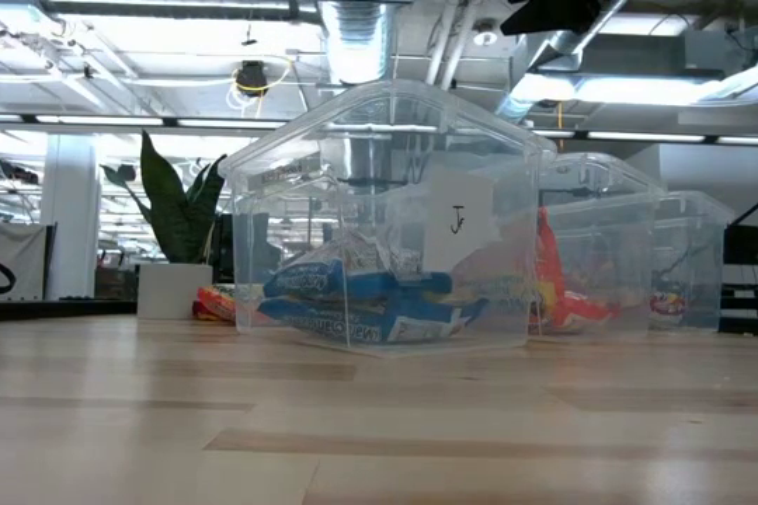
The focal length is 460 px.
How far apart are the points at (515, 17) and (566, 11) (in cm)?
4.7
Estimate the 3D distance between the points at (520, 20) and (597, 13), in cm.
7.9
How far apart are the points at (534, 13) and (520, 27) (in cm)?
1.8
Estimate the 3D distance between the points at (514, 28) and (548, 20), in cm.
3.2
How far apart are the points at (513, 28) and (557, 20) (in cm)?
4.2
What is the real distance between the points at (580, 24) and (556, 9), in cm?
4.0
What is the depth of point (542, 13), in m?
0.438
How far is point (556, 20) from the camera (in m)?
0.437
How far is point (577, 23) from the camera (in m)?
0.445
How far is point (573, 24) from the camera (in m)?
0.447
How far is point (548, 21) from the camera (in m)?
0.437
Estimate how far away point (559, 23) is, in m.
0.439
